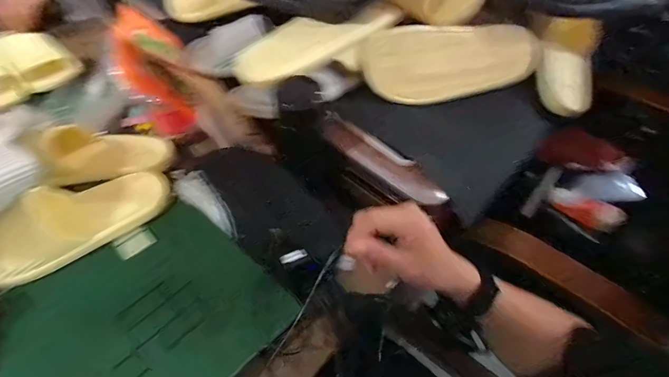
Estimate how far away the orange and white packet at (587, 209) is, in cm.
69.7
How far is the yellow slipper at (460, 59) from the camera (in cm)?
52.9
